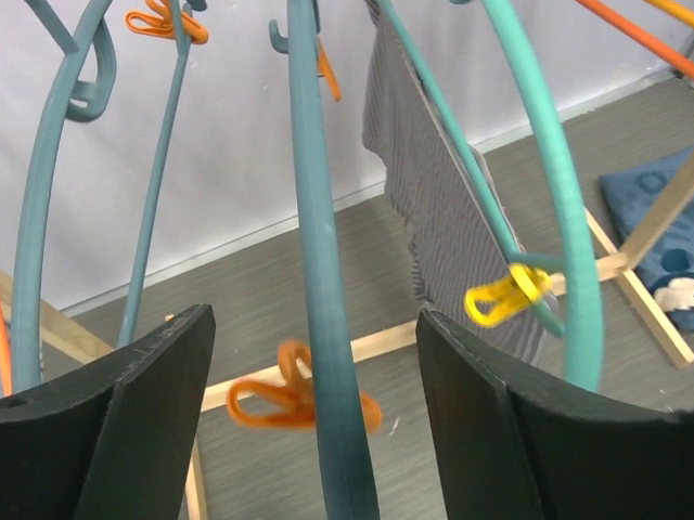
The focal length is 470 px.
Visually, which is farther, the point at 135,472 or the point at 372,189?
the point at 372,189

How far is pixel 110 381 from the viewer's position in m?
0.081

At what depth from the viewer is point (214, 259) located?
71.8 cm

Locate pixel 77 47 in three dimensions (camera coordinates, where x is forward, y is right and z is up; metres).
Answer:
(0.199, -0.119, 0.094)

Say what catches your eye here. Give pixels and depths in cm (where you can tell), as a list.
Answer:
- yellow clip [504,296]: 21.3 cm
- striped underwear [435,207]
- teal hanger [320,272]

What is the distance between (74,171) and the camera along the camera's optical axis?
533mm

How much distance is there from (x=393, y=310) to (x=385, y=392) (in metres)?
0.113

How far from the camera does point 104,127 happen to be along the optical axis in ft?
1.664

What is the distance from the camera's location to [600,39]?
28.41 inches

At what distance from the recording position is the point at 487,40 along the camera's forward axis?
63.4 cm

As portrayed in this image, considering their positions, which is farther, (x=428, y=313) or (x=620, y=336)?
(x=620, y=336)

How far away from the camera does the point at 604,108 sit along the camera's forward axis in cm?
79.6

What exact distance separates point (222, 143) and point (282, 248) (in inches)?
7.55

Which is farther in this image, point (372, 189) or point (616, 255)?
point (372, 189)

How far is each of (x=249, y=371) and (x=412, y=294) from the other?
0.244 meters

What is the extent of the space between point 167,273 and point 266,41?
0.382m

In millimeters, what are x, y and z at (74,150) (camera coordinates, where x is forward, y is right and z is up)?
(513, -310, 125)

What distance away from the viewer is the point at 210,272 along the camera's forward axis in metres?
0.706
